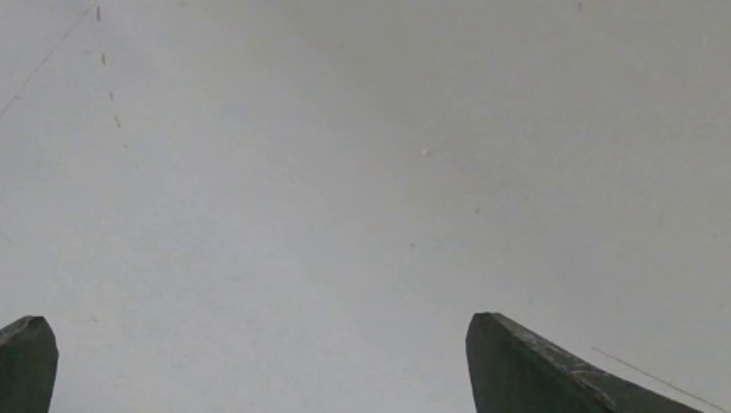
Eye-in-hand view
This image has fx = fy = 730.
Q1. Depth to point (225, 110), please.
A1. Around 29 centimetres

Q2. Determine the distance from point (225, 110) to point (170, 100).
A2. Around 2 centimetres

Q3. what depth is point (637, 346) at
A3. Around 29 centimetres

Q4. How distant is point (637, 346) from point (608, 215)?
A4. Around 5 centimetres

